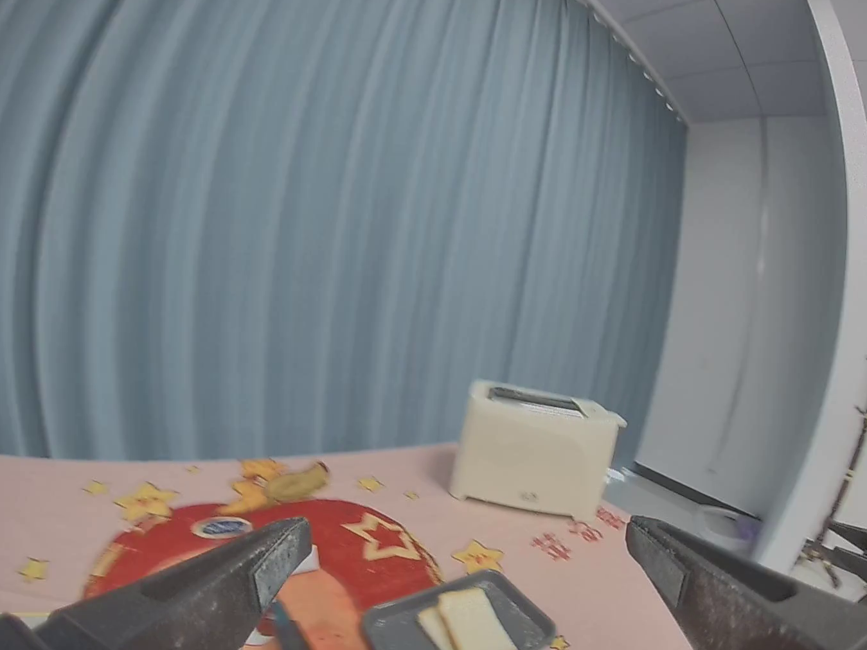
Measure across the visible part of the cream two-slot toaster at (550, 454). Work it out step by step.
True size: about 22.1 cm
Endpoints: (459, 437), (610, 466)
Apparent size = sqrt((610 - 459)^2 + (466 - 437)^2) = 154 px
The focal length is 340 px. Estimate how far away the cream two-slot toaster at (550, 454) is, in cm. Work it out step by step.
Distance = focal length * true size / apparent size = 340 * 22.1 / 154 = 48.8 cm
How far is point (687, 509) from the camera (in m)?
1.930
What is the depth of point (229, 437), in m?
0.867
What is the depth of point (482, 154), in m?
1.115
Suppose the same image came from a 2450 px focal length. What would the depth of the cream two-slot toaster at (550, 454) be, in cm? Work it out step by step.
Distance = focal length * true size / apparent size = 2450 * 22.1 / 154 = 351.6 cm
